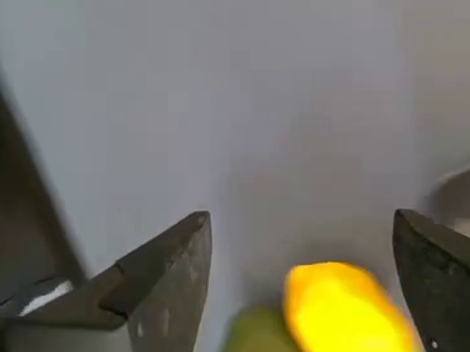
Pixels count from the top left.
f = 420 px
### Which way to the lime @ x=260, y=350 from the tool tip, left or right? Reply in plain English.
Confirmed: left.

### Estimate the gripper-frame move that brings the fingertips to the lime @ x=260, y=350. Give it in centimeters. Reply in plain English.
Using the gripper's own axes, the move from the fingertips to the lime @ x=260, y=350 is 1.6 cm to the left, 11.8 cm down and 7.5 cm forward.

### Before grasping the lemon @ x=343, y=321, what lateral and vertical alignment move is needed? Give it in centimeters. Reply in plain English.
It needs 2.5 cm to the right and 9.0 cm down.

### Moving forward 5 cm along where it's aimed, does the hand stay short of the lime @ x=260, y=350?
yes

